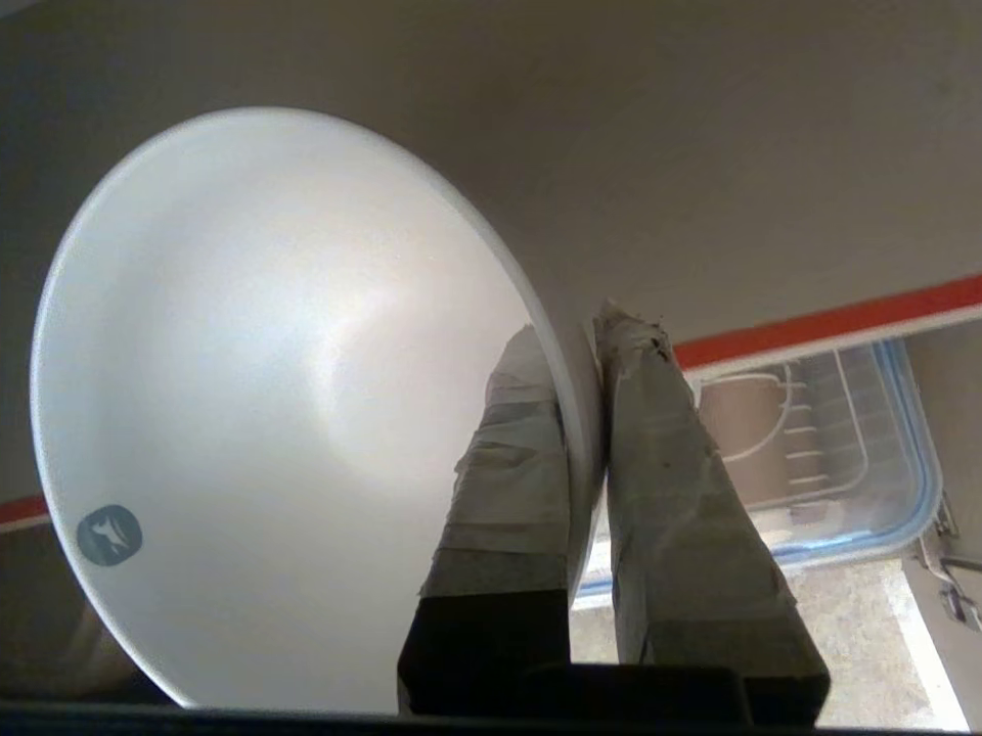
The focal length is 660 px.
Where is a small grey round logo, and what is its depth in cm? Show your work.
Pixel: (108, 535)
Edges: (96, 510), (121, 561)
Apparent span = √((121 − 96)² + (561 − 510)²) = 57 px
Physical span ≈ 1.3 cm
Depth = focal length × physical span / apparent span = 660 × 1.3 / 57 = 15.1 cm
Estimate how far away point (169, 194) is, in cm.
13.4
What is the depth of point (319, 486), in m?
0.169
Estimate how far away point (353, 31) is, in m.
0.302
